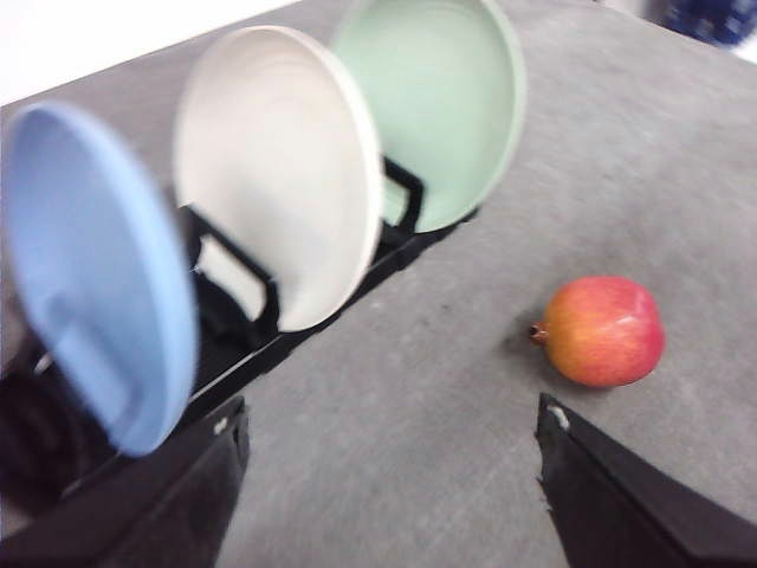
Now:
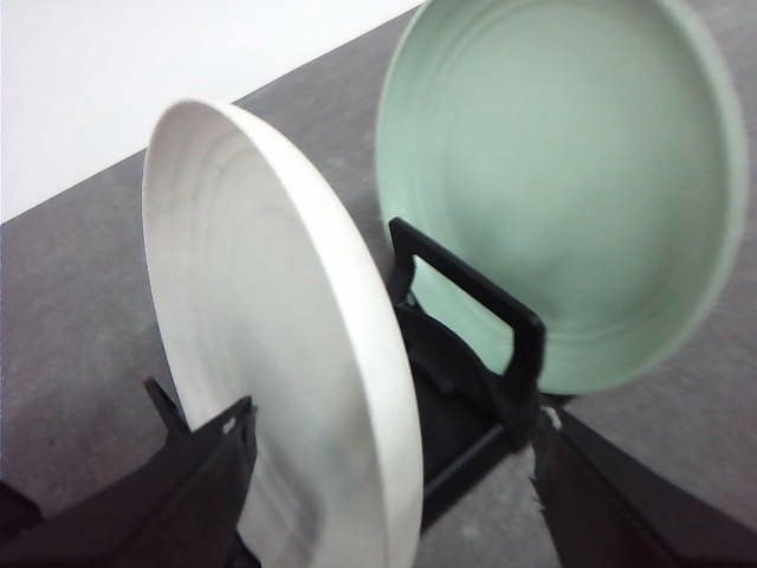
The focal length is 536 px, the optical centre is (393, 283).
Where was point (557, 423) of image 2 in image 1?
on the gripper
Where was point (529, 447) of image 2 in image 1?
[409, 267]
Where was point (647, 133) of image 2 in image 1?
[482, 86]
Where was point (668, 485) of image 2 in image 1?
on the gripper
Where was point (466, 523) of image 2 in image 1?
[374, 301]
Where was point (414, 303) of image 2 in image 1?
hidden
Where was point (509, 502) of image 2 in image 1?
[398, 292]
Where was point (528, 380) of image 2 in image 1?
[412, 222]
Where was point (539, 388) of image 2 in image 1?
[418, 229]
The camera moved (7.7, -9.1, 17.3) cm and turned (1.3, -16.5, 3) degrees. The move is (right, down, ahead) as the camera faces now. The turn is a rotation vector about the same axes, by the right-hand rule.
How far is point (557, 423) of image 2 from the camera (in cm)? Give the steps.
Match in image 1: it moves with the camera, so can't triangulate
Depth by eye ≈ 11.1 cm
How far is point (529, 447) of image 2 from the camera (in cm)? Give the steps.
Match in image 1: (409, 267)
Lens distortion: small
Without the rotation = (409, 267) rotated by (-1.3, 16.5, -3) degrees = (569, 274)
Shift in y = 274 - 447 = -173 px
Pixels from centre = 274 - 283 = -9 px
Depth = (focal length × move down - pixels from centre × move ahead) / shift = (536 × (-9.1) - (-9) × 17.3) / (-173) = (-4877.6 - (-155.7)) / (-173) = -4721.9 / (-173) = 27.3 cm
